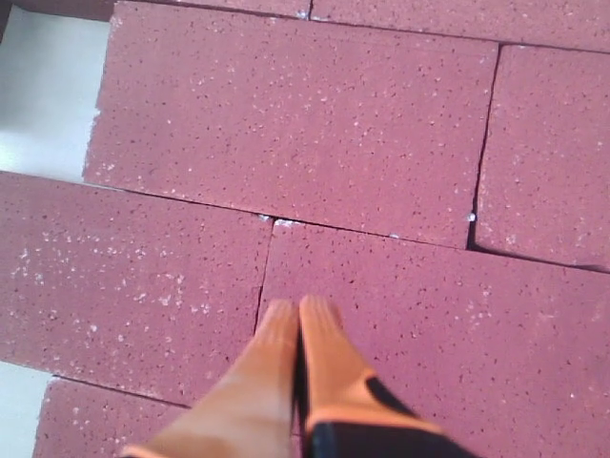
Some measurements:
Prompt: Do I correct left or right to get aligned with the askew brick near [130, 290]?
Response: left

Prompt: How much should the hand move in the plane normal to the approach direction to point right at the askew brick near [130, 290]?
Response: 105 millimeters left, then 76 millimeters down

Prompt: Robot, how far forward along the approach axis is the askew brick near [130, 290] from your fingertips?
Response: approx. 155 millimeters

